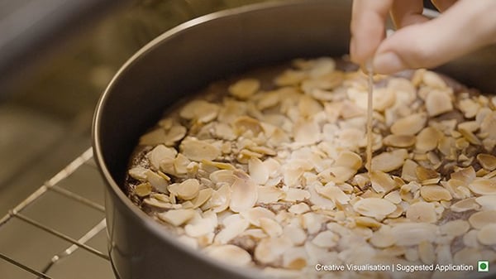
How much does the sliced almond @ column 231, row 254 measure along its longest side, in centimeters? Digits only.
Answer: 2
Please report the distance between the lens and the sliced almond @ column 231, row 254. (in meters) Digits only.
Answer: 0.50
